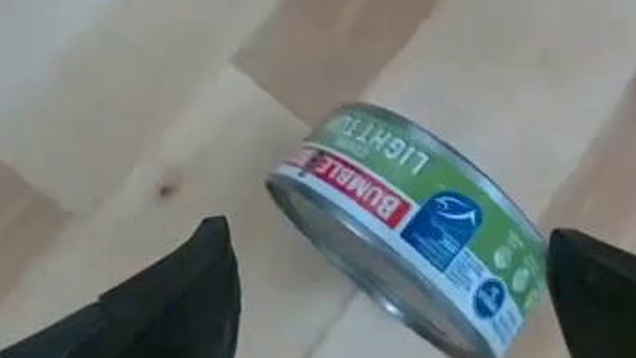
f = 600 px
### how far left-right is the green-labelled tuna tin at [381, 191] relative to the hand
0.3 cm to the left

